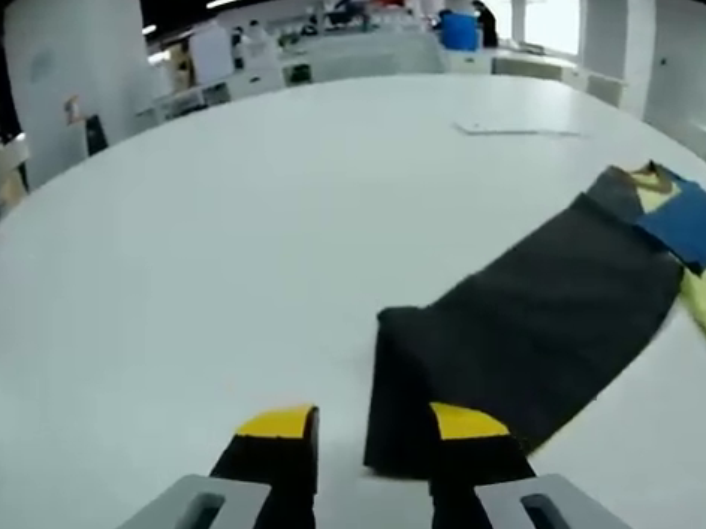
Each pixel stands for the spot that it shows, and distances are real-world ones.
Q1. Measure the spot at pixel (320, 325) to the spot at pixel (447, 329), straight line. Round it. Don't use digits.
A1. Seven centimetres.

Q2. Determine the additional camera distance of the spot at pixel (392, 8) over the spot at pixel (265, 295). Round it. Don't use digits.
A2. Four hundred twenty-eight centimetres.

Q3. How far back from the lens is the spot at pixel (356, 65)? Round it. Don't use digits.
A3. Eighty-seven centimetres.

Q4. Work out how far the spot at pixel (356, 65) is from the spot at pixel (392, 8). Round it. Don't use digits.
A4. Five hundred fifty-eight centimetres.

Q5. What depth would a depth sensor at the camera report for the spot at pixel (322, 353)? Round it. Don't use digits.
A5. Seventeen centimetres.

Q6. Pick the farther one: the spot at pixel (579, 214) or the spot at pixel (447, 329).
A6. The spot at pixel (579, 214).

